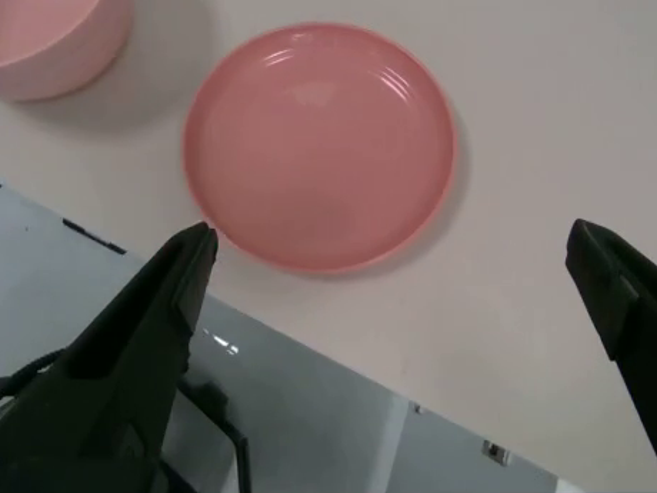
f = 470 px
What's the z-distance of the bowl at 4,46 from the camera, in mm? 339mm.
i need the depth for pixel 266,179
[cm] 30.7cm.
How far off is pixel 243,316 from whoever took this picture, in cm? 29.3cm.
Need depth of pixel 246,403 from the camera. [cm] 99.7cm.
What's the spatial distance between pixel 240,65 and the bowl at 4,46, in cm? 17.1cm.
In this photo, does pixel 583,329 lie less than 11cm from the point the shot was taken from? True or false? False.
